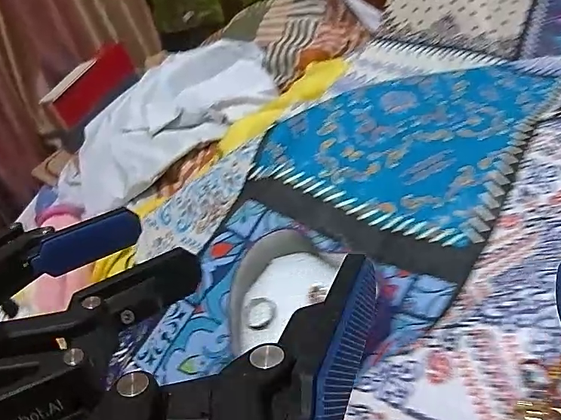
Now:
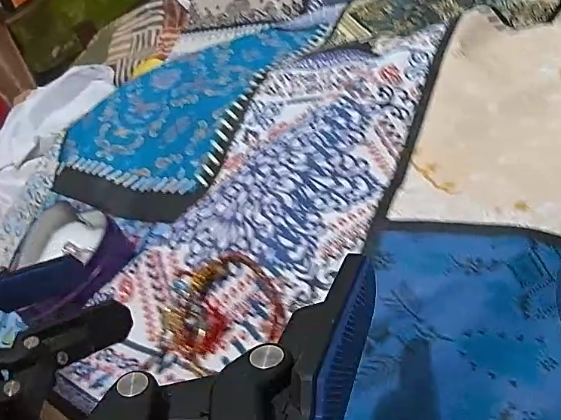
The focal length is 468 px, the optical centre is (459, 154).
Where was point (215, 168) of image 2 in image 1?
[489, 225]
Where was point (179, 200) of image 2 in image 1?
[445, 253]
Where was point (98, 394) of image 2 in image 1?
out of view
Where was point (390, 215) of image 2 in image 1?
out of view
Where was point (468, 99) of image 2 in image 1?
out of view
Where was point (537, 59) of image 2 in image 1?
out of view
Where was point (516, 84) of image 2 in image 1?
out of view
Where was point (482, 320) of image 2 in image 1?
out of view
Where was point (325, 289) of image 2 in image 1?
out of view
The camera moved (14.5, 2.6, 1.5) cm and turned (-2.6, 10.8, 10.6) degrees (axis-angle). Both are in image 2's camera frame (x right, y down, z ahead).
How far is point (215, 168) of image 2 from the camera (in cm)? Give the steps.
Same point in image 1: (489, 225)
Lens distortion: too large to triangulate
Depth ≈ 30.7 cm
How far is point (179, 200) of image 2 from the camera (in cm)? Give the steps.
Same point in image 1: (445, 253)
Lens distortion: too large to triangulate
Depth ≈ 29.0 cm
